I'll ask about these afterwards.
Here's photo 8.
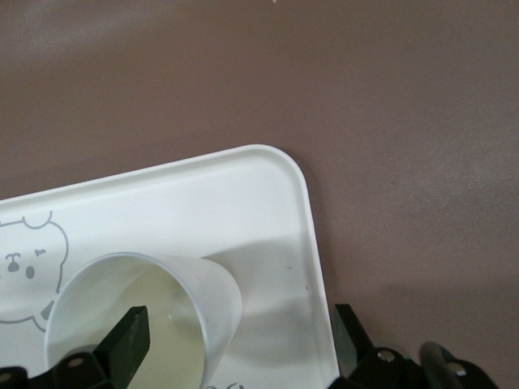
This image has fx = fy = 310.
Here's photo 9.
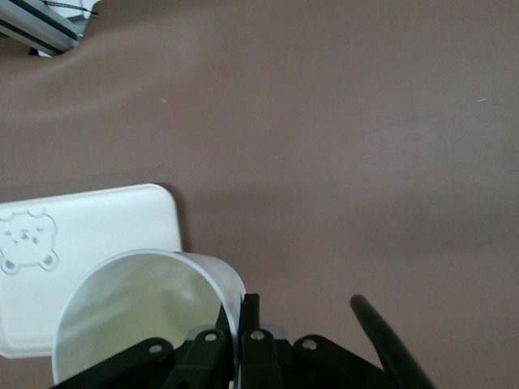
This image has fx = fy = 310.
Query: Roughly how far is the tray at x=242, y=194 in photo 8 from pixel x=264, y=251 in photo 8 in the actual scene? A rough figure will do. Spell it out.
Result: Four centimetres.
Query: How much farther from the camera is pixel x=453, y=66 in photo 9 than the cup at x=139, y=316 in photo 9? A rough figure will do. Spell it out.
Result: Seventeen centimetres.
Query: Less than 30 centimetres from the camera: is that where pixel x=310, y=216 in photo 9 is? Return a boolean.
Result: False
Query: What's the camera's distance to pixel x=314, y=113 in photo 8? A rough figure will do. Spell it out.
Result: Twenty-one centimetres.
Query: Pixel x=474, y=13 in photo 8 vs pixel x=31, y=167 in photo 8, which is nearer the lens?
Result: Pixel x=474, y=13 in photo 8.
